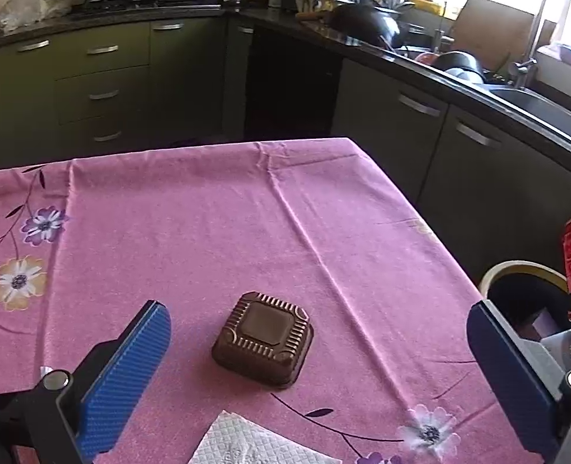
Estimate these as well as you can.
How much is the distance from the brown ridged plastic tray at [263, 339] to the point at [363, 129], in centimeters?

89.8 cm

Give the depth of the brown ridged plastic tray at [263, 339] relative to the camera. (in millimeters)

257 mm

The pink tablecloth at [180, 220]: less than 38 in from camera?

yep

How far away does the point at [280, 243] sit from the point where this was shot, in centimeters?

38.0 cm

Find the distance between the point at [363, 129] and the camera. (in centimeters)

103.0 cm

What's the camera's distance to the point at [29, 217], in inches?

14.1 in

